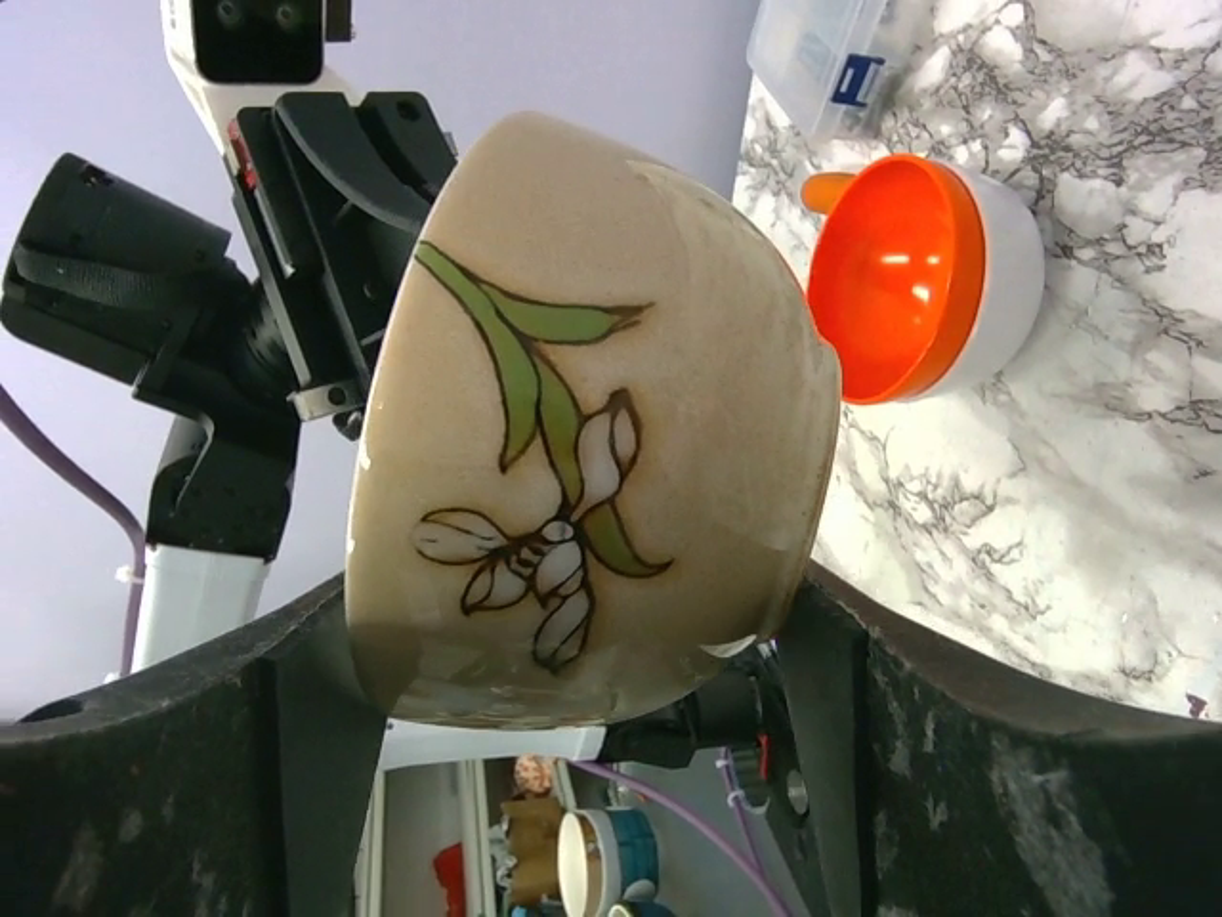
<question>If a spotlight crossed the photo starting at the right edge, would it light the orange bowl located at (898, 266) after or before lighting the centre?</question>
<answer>before</answer>
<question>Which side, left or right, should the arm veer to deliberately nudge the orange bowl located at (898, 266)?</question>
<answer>right</answer>
